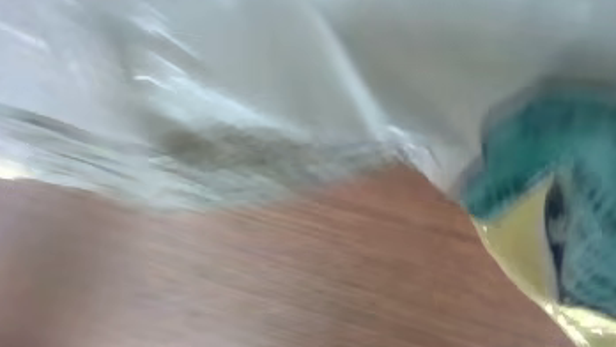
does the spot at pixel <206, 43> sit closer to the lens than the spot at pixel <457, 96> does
No
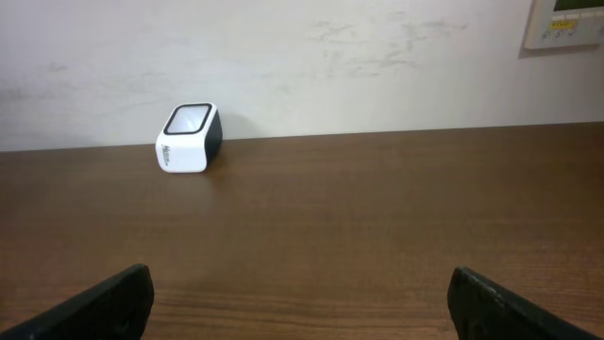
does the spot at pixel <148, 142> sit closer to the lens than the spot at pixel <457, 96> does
No
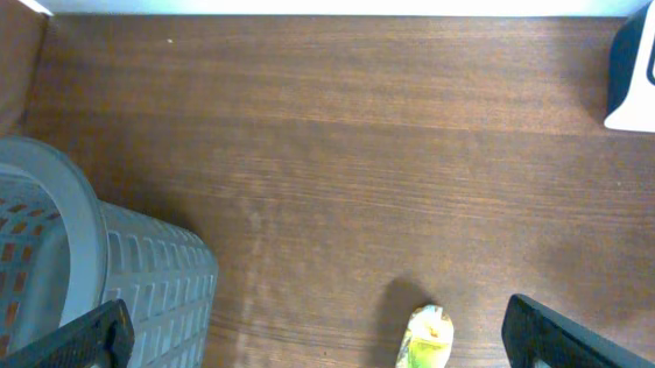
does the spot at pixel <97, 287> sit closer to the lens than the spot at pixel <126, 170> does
Yes
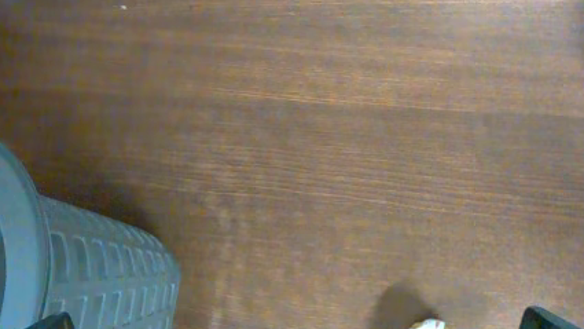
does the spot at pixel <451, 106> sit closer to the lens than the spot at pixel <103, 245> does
No
